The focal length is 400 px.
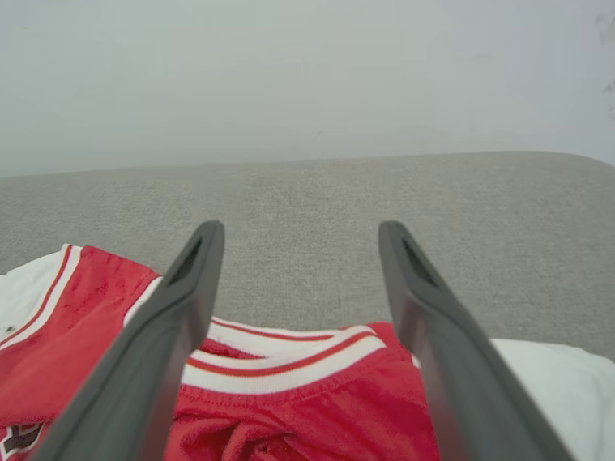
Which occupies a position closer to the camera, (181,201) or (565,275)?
(565,275)

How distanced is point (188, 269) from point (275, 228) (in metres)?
0.252

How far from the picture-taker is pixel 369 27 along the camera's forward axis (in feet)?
1.717

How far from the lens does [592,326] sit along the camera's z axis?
25.4 cm

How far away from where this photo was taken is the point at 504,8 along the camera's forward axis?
0.506m

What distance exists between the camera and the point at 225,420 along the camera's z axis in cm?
18.2

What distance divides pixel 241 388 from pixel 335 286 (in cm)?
11.3

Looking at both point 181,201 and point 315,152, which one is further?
point 315,152

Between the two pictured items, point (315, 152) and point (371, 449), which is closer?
point (371, 449)

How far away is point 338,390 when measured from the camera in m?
0.186

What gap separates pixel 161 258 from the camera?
0.319m

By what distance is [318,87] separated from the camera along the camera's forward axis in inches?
22.55

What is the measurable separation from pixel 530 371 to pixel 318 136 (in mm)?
469

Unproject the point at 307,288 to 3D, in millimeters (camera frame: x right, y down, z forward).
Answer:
(0, 41, 285)

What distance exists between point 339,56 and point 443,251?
35.7cm

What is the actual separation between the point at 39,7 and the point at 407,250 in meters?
0.659

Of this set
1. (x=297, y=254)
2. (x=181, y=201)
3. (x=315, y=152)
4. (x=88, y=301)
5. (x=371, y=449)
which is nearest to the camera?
(x=371, y=449)

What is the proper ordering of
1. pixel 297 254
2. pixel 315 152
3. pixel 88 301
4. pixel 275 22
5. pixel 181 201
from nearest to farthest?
pixel 88 301, pixel 297 254, pixel 181 201, pixel 275 22, pixel 315 152

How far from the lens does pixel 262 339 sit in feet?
0.723

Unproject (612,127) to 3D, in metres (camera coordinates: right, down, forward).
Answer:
(0.465, -0.157, 0.597)

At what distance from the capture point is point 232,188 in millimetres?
413

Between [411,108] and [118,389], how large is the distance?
593 mm

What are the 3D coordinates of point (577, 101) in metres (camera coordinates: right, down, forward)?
(0.397, -0.190, 0.576)
